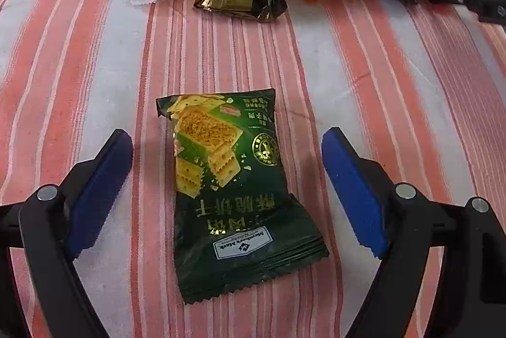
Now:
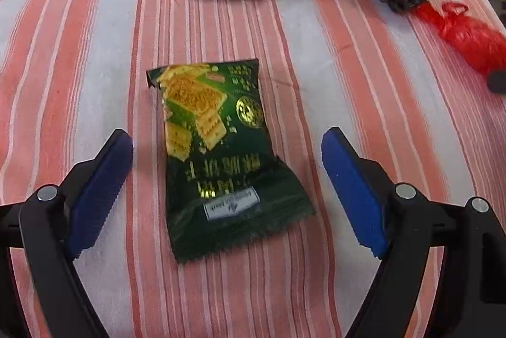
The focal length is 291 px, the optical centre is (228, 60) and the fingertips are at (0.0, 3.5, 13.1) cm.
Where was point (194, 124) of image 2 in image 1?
[207, 161]
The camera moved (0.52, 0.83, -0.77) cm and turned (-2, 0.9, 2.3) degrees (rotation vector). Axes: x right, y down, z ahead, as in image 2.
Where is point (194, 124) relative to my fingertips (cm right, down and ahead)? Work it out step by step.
Same point in image 1: (207, 161)
Lens distortion: too large to triangulate
Depth ≈ 11.0 cm
Right of the camera = (x - centre x) · depth / focal length = (194 - 228) · 11.0 / 291 = -1.3 cm
Down from the camera = (y - centre y) · depth / focal length = (124 - 60) · 11.0 / 291 = 2.4 cm
Offset = (right, down, depth) - fingertips = (-1.3, 2.4, 11.0) - (0.0, 3.5, 13.1) = (-1.3, -1.1, -2.1) cm
Between the fingers? maybe
